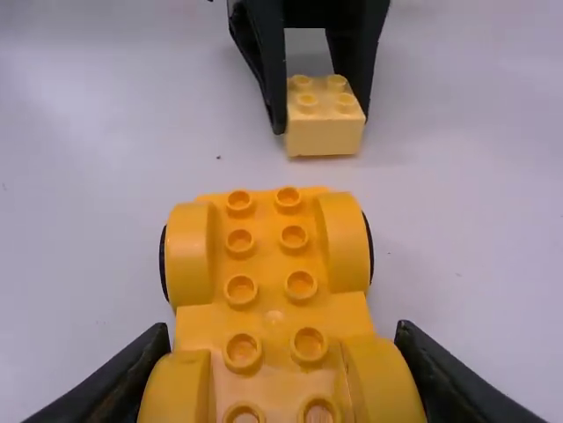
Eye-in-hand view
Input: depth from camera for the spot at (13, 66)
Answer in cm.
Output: About 21.8 centimetres.
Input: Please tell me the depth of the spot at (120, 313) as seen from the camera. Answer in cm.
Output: Estimated at 11.2 centimetres.
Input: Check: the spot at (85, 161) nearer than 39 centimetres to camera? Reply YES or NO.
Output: YES.
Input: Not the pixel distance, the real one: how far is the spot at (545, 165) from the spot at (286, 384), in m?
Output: Just about 0.155 metres.
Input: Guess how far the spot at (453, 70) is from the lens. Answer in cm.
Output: It's 21.2 centimetres away.
